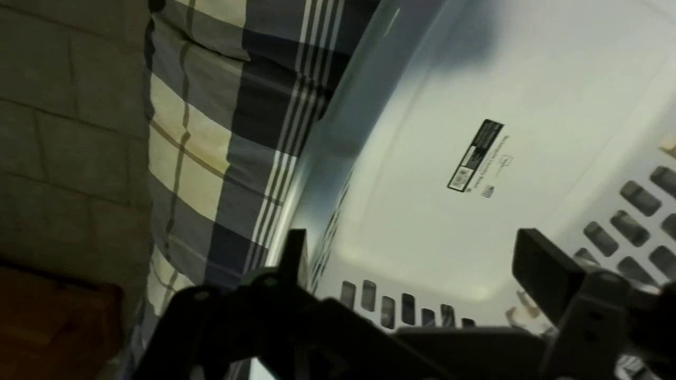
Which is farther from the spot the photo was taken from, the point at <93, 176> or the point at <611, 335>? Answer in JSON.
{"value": "point at <93, 176>"}
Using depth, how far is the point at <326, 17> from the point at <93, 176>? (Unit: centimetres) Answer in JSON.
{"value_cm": 134}
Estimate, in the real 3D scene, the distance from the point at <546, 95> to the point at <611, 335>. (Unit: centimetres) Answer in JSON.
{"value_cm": 40}
